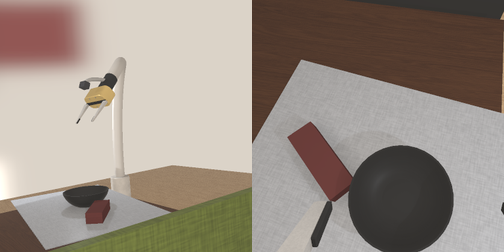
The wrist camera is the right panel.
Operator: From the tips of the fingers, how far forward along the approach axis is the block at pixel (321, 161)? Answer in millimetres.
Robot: 245 mm
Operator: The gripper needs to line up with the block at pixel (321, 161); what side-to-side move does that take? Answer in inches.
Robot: Left by 5.5 in
